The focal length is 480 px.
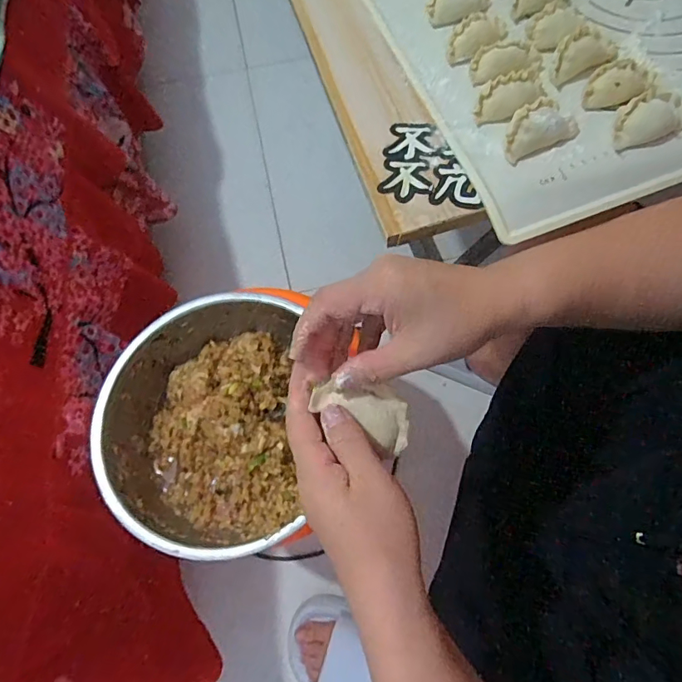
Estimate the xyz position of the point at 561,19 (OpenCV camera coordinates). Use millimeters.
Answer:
(176, -258, 355)

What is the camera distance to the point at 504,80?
334 millimetres

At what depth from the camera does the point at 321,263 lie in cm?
88.8

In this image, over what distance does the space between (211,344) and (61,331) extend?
0.583 feet

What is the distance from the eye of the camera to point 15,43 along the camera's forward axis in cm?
57.7

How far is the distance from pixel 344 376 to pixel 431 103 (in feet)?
0.729

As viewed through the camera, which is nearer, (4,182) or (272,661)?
(4,182)

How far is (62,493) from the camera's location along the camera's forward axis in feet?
1.661

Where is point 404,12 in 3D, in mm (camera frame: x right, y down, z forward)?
(55, -280, 387)

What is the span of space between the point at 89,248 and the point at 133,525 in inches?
14.47

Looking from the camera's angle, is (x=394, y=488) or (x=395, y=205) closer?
(x=394, y=488)

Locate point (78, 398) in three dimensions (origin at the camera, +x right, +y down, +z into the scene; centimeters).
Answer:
(-28.4, 6.0, 55.3)

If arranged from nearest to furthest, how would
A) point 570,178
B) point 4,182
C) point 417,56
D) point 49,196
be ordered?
point 570,178
point 417,56
point 4,182
point 49,196

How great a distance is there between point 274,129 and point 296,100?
0.275ft

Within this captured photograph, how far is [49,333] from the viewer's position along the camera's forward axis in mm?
538

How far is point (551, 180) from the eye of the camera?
321 millimetres

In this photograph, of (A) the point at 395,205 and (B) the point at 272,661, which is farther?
(B) the point at 272,661

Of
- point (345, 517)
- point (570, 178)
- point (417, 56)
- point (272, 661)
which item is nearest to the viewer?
point (345, 517)

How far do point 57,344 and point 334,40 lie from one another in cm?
42.4

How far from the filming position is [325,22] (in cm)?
39.0

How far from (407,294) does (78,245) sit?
501 millimetres

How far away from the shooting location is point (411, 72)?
1.204ft

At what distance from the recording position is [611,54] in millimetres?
350
